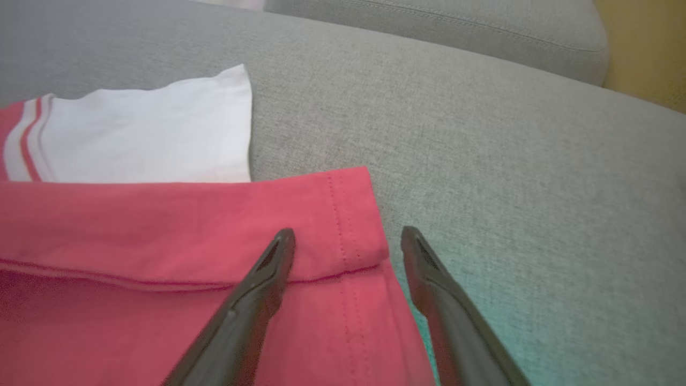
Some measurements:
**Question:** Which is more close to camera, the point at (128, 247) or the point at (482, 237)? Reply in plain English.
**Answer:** The point at (128, 247) is in front.

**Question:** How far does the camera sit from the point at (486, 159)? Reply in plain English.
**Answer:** Estimated at 0.145 m.

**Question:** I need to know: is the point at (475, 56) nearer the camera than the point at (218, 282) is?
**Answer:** nope

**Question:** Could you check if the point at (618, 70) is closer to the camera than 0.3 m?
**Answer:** nope

